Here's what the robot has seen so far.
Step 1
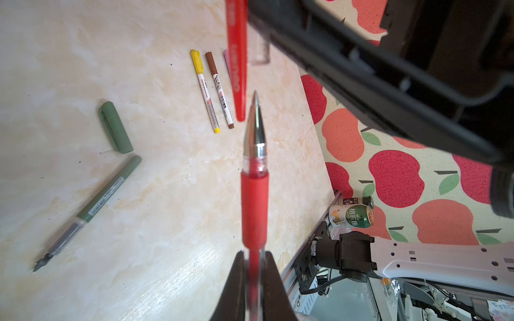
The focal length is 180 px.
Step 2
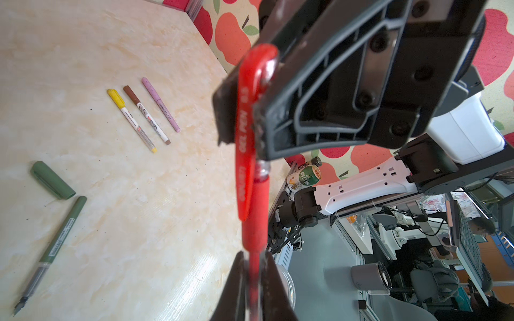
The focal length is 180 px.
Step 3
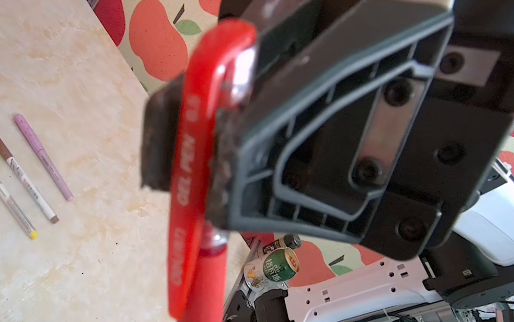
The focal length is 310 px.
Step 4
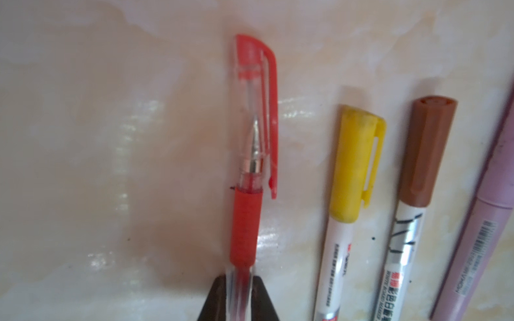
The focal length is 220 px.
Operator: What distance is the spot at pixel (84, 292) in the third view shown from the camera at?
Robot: 36.4 cm
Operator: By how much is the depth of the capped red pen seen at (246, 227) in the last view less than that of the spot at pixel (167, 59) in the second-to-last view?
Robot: 70.0 cm
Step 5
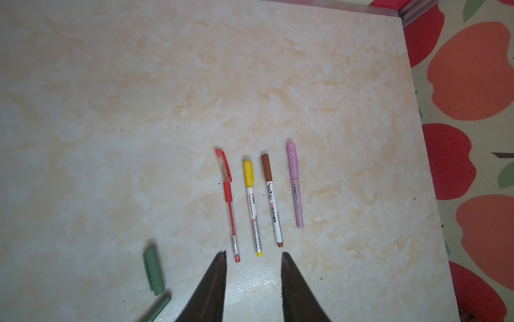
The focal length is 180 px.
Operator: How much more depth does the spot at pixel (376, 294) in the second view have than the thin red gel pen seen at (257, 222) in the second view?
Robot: 61.2 cm
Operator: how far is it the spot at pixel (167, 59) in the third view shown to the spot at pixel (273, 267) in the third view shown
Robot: 53.1 cm
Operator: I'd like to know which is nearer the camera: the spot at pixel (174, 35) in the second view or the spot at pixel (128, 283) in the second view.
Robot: The spot at pixel (128, 283) in the second view
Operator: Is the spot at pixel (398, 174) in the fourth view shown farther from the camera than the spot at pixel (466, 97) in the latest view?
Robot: No
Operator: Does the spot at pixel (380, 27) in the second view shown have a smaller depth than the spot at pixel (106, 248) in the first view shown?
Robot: Yes
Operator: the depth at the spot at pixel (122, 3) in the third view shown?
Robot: 77.8 cm
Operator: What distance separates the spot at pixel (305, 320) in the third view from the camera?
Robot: 46.4 cm
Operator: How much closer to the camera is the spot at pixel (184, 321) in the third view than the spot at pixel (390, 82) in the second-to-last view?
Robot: 2.8 cm
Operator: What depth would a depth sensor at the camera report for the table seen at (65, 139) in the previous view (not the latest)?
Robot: 6.5 cm
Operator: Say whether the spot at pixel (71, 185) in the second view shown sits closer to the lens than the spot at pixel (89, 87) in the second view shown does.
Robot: Yes
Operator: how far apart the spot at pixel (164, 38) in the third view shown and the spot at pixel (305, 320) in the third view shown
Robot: 66.2 cm
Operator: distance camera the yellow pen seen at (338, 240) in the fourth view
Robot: 9.5 cm
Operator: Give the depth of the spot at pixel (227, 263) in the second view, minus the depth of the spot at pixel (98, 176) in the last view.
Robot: 14.5 cm
